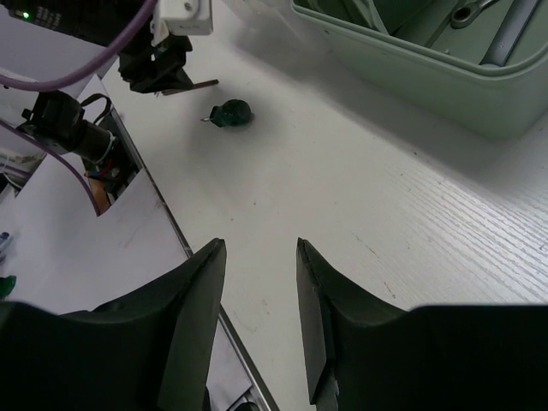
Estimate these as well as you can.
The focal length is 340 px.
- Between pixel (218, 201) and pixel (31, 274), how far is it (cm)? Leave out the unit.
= 49.1
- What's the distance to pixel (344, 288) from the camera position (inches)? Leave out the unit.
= 3.6
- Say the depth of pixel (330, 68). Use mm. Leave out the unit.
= 393
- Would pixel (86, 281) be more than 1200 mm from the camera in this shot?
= no
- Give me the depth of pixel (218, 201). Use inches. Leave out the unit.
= 16.6
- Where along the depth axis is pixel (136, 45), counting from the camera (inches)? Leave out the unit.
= 13.6
